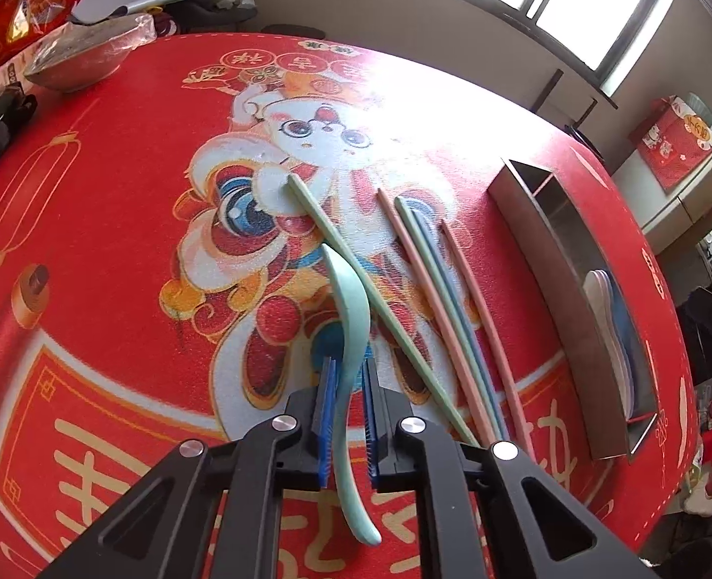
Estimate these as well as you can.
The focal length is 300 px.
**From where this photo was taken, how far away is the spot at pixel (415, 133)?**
28.0 centimeters

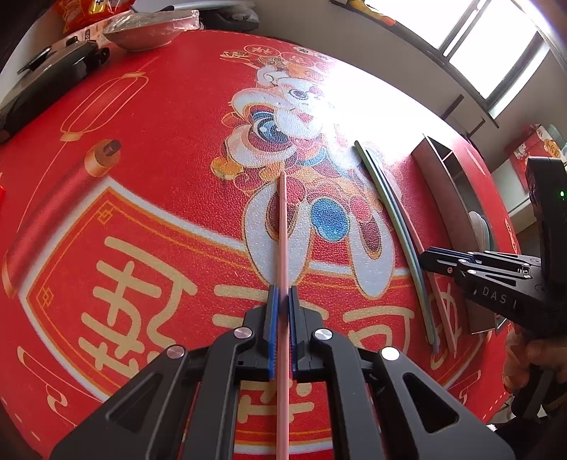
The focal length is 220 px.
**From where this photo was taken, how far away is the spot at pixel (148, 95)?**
17.9 centimeters

